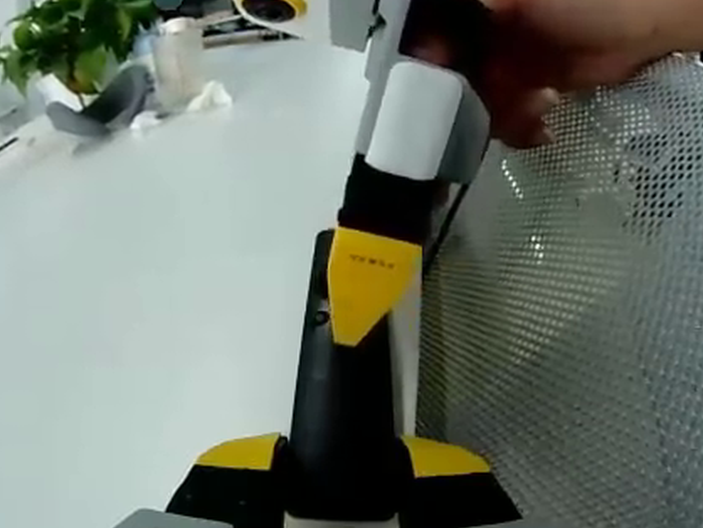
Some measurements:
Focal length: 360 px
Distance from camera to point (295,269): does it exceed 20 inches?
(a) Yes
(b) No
b

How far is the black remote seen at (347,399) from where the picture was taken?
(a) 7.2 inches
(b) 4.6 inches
b

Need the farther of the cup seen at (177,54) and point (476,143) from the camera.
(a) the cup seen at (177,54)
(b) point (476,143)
a

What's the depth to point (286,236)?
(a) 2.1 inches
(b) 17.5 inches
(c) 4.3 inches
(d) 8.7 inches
d

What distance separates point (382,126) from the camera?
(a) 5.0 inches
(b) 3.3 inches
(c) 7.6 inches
b

